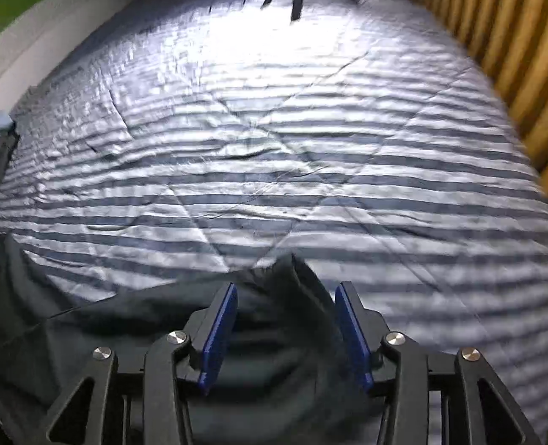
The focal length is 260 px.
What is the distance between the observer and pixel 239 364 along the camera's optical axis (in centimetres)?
15.2

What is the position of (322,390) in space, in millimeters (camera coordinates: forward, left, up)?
(139, -29, -105)

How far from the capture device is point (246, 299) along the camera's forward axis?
0.170m

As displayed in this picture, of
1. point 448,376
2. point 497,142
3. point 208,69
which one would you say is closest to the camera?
point 448,376

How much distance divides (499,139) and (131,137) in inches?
16.48

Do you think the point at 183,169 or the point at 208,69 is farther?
the point at 208,69

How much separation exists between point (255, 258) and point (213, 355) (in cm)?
11.0

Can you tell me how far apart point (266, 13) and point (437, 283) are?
0.515m

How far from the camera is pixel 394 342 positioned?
0.238ft

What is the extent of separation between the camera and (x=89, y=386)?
0.052m

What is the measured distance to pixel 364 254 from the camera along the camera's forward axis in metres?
0.178

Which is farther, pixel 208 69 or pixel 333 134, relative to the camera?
pixel 208 69

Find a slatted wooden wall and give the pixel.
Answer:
[538, 76]

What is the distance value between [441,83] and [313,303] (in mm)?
293

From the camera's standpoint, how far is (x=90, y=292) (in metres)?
0.192

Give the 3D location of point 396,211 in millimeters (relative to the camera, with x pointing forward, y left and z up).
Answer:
(186, -93, 8)

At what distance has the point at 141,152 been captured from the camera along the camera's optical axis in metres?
0.254

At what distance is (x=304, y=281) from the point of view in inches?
6.40
